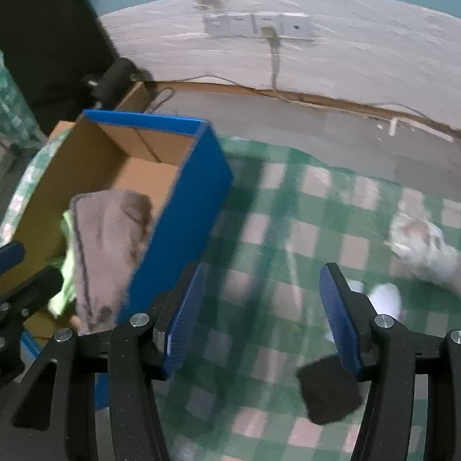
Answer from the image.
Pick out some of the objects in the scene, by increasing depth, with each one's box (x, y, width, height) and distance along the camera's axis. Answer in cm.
- black cloth: [296, 355, 67, 70], 19.1 cm
- gray towel: [70, 190, 81, 143], 29.9 cm
- white power socket: [281, 13, 32, 27], 63.6 cm
- white power socket: [253, 12, 29, 25], 65.2 cm
- white power socket: [228, 13, 28, 24], 68.6 cm
- white power socket: [203, 13, 29, 24], 71.1 cm

